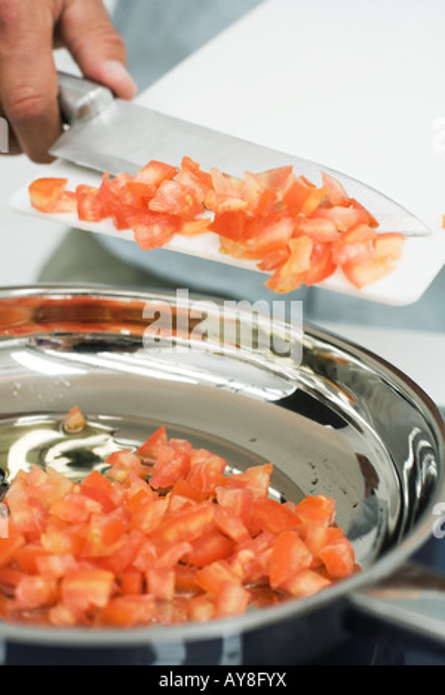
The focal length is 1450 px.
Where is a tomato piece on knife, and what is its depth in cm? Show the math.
Position in the image: (292, 265)
Edges: (278, 291), (309, 237)
Apparent size = sqrt((309 - 278)^2 + (291 - 237)^2) = 62 px
Actual size: about 2.8 cm
Distance = focal length * actual size / apparent size = 1450 * 2.8 / 62 = 65.5 cm
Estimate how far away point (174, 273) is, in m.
0.88
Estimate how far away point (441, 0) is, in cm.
91.5
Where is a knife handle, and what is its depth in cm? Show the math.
Position in the image: (82, 98)
Edges: (60, 94), (109, 104)
Apparent size = sqrt((109 - 60)^2 + (104 - 94)^2) = 50 px
Actual size: about 2.7 cm
Distance = focal length * actual size / apparent size = 1450 * 2.7 / 50 = 78.3 cm
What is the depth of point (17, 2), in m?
0.79
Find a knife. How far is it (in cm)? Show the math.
Position in the image: (178, 138)
Edges: (63, 114), (427, 230)
Apparent size = sqrt((427 - 63)^2 + (230 - 114)^2) = 382 px
Actual size: about 19.3 cm
Distance = focal length * actual size / apparent size = 1450 * 19.3 / 382 = 73.3 cm
